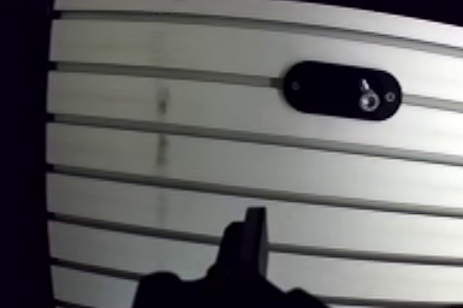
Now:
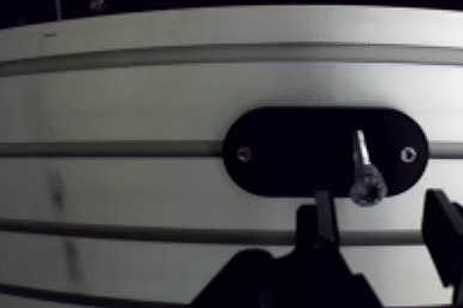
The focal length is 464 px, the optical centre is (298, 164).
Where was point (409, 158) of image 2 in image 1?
[390, 99]
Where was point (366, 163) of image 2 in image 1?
[368, 89]
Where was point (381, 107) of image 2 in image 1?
[377, 69]
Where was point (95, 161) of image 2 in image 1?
[196, 83]
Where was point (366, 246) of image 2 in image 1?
[360, 154]
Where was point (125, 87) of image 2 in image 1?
[225, 39]
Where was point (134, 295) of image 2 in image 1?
[202, 178]
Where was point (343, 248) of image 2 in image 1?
[346, 154]
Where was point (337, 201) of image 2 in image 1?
[344, 121]
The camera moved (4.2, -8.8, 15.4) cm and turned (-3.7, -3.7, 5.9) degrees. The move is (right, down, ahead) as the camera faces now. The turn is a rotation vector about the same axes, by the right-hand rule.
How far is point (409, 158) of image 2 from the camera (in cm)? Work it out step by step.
In image 1: (390, 99)
Lens distortion: small
Corrected for the turn = (390, 99) rotated by (3.7, 3.7, -5.9) degrees = (414, 56)
Shift in y = 56 - 158 = -102 px
Pixels from centre = 56 - 164 = -108 px
Depth = (focal length * move down - pixels from centre * move ahead) / shift = (464 * (-8.8) - (-108) * 15.4) / (-102) = (-4083.2 - (-1663.2)) / (-102) = -2420 / (-102) = 23.7 cm
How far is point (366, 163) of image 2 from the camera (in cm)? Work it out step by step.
In image 1: (368, 89)
Lens distortion: small
Corrected for the turn = (368, 89) rotated by (3.7, 3.7, -5.9) degrees = (390, 48)
Shift in y = 48 - 163 = -115 px
Pixels from centre = 48 - 164 = -116 px
Depth = (focal length * move down - pixels from centre * move ahead) / shift = (464 * (-8.8) - (-116) * 15.4) / (-115) = (-4083.2 - (-1786.4)) / (-115) = -2296.8 / (-115) = 20.0 cm
